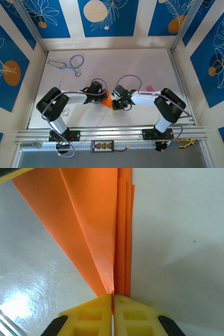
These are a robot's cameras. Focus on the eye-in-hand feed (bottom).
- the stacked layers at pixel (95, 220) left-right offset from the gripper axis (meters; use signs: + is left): 0.011
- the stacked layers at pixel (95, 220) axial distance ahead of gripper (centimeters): 1.2
